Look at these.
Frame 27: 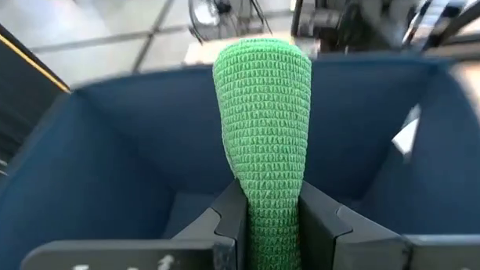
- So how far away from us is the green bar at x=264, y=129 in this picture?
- Approx. 81 millimetres
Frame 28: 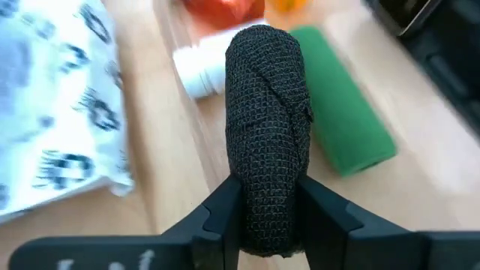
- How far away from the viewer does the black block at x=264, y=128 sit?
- Approx. 98 millimetres
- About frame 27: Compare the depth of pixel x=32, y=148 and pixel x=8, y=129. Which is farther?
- Pixel x=8, y=129
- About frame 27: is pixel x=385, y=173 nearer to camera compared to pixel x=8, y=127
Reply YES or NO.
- YES
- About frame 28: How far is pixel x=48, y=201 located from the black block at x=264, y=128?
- Approx. 128 millimetres
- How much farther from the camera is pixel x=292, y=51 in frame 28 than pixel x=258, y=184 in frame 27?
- 31 millimetres
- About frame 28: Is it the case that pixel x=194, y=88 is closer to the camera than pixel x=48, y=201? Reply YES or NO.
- NO
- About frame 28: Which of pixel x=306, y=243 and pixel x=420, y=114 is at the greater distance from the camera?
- Pixel x=420, y=114
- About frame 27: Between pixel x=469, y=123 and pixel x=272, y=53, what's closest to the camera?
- Pixel x=272, y=53
